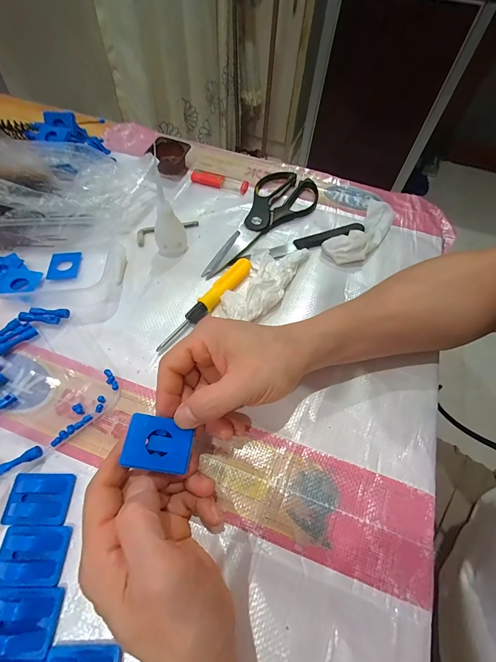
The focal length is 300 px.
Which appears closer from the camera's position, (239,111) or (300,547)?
(300,547)

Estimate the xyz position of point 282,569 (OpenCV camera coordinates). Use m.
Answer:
(0.025, 0.171, 0.216)

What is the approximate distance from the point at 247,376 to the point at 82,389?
0.545ft

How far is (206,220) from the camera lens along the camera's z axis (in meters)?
0.401

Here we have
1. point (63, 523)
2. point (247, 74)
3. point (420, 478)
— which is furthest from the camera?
point (247, 74)

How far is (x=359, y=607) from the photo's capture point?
205mm

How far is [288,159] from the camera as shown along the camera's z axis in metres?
1.880

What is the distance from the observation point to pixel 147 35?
2.753 feet

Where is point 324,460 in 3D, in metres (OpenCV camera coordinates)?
(0.064, 0.108, 0.250)

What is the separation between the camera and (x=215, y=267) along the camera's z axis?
352 mm

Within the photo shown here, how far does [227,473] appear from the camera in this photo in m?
0.241

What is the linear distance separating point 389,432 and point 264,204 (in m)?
0.309

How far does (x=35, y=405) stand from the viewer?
0.264 metres

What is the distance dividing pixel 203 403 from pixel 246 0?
165.5 centimetres

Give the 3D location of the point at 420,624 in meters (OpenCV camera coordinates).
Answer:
(0.116, 0.197, 0.201)

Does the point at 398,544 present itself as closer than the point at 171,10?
Yes

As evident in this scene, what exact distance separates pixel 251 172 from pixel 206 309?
26.4 centimetres

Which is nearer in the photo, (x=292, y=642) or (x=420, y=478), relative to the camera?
(x=292, y=642)

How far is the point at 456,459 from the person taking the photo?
1.487 feet

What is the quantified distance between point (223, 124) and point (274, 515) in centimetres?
158.2

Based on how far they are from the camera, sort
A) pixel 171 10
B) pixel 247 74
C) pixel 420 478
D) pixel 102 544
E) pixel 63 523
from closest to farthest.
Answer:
pixel 102 544
pixel 63 523
pixel 420 478
pixel 171 10
pixel 247 74

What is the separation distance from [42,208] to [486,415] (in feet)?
4.566

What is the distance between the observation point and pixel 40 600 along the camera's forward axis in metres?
0.195
